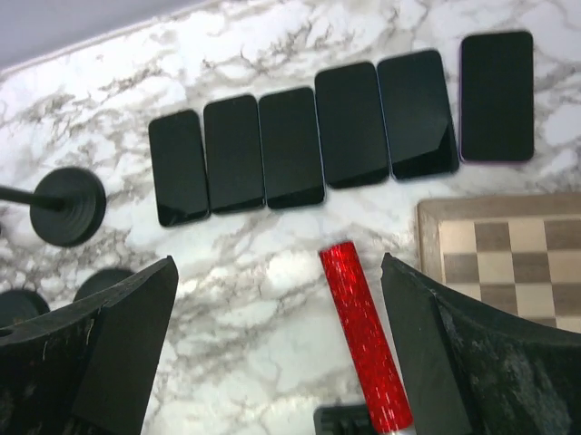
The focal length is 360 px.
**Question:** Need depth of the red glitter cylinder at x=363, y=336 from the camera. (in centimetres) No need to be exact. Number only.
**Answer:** 35

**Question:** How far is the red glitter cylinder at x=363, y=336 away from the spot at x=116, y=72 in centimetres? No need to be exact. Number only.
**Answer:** 48

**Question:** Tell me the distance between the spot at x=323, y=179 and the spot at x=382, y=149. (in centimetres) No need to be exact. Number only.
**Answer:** 7

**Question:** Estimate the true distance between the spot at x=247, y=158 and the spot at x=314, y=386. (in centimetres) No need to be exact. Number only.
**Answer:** 27

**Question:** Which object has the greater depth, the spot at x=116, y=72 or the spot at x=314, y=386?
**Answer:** spot at x=116, y=72

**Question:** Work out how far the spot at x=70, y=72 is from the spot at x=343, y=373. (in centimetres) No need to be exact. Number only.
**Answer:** 56

